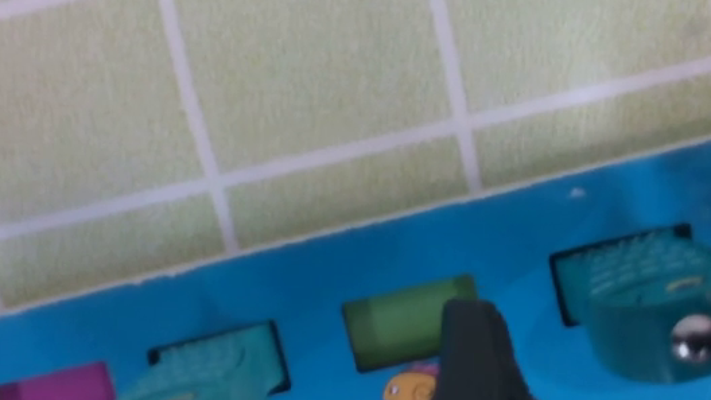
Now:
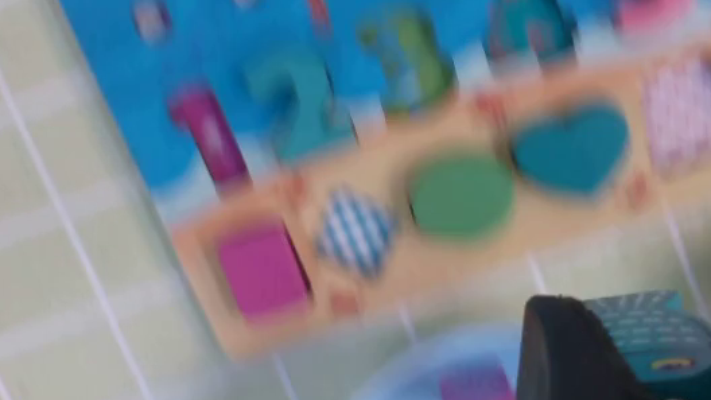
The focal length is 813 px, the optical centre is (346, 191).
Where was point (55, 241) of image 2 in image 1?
out of view
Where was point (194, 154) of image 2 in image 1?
out of view
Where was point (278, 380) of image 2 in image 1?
out of view
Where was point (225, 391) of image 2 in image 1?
out of view
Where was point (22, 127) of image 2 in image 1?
out of view
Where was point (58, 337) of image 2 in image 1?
out of view
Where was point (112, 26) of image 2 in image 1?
out of view
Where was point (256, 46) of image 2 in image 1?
out of view
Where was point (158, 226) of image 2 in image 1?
out of view
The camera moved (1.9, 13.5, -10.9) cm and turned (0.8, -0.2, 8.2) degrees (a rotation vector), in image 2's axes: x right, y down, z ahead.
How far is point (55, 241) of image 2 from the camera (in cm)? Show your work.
Same point in image 1: out of view, so can't triangulate
Estimated depth ~ 27.1 cm
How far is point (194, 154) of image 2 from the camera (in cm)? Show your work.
Same point in image 1: out of view, so can't triangulate
Estimated depth ~ 25.9 cm
